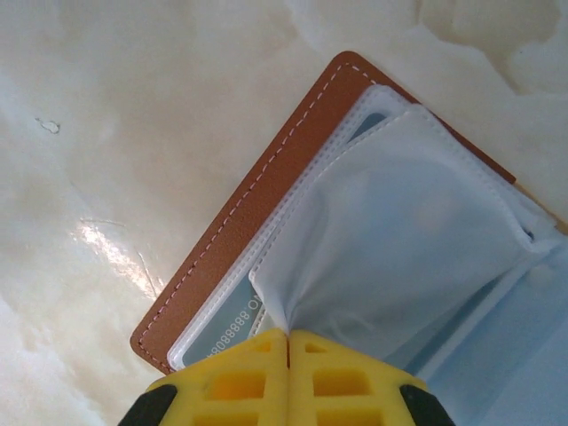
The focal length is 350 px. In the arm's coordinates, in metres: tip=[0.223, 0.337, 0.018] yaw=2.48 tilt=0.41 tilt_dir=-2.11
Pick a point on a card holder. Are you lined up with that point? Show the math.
Card holder: at (257, 188)
Spot straight below the gripper: (288, 335)
Error right in the image ~ -0.008 m
Error up in the image ~ 0.043 m
Image right, in the arm's axes = (cos(yaw), sin(yaw)) = (cos(2.48), sin(2.48)) = (-0.789, 0.614)
Image up, in the arm's axes = (-sin(yaw), cos(yaw)) = (-0.614, -0.789)
Move = error right * image right + error up * image up = -0.008 * (-0.789, 0.614) + 0.043 * (-0.614, -0.789) = (-0.020, -0.039) m
Target = tip + move = (0.223, 0.337) + (-0.020, -0.039) = (0.203, 0.298) m
Distance to move = sqrt((-0.020)**2 + (-0.039)**2) = 0.044 m
Lined up (within 0.02 m)? 0.044 >= 0.02, so no
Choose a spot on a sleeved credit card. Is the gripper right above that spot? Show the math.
Sleeved credit card: at (217, 335)
Spot straight below the gripper: (288, 335)
Error right in the image ~ -0.021 m
Error up in the image ~ 0.000 m
Image right, in the arm's axes = (cos(yaw), sin(yaw)) = (cos(2.48), sin(2.48)) = (-0.789, 0.614)
Image up, in the arm's axes = (-sin(yaw), cos(yaw)) = (-0.614, -0.789)
Move = error right * image right + error up * image up = -0.021 * (-0.789, 0.614) + 0.000 * (-0.614, -0.789) = (0.017, -0.013) m
Target = tip + move = (0.223, 0.337) + (0.017, -0.013) = (0.240, 0.324) m
Distance to move = sqrt(0.017**2 + (-0.013)**2) = 0.021 m
Lined up (within 0.02 m)? 0.021 >= 0.02, so no
